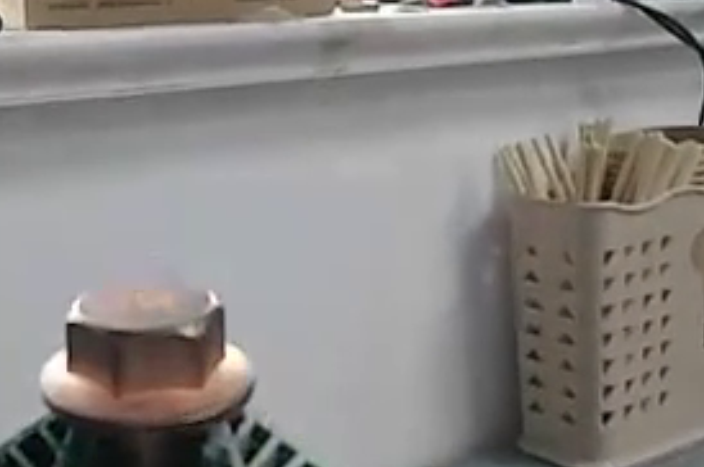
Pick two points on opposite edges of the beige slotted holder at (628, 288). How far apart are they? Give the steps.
Physical size ≈ 16.0 cm
Edge pixels: (627, 209), (638, 462)
Size in the image = √((638 - 627)² + (462 - 209)²) = 253 px
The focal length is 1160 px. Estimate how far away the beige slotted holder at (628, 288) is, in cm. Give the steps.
Distance = focal length · physical size / size in the image = 1160 · 16.0 / 253 = 73.4 cm
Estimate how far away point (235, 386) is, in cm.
12.3
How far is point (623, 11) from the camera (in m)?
0.743
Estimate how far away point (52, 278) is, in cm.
55.5
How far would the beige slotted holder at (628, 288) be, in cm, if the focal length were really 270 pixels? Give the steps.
Distance = focal length · physical size / size in the image = 270 · 16.0 / 253 = 17.1 cm
